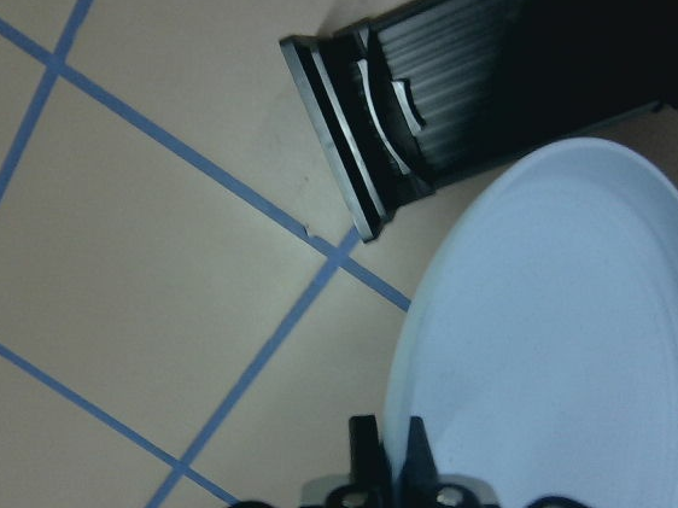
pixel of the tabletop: (x=135, y=261)
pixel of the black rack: (x=460, y=92)
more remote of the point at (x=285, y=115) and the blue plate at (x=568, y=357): point at (x=285, y=115)
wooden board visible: no
